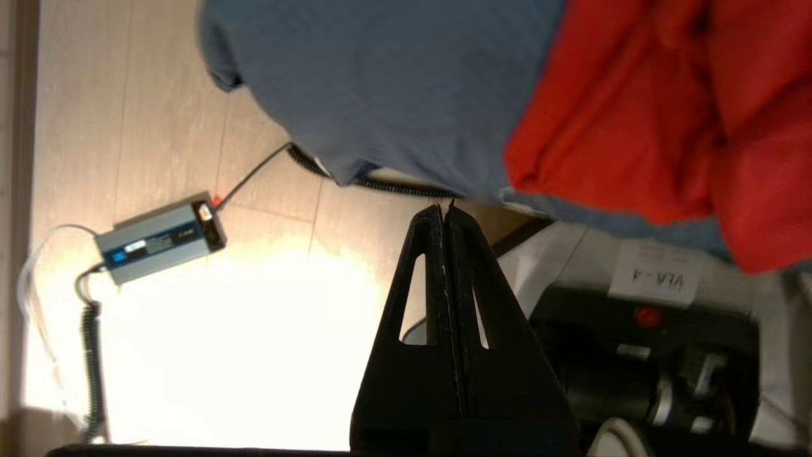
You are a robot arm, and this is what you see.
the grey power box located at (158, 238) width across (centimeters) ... 11.4
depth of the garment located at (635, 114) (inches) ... 6.7
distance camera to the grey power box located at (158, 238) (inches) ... 31.2
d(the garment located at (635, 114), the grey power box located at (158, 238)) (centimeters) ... 83.8
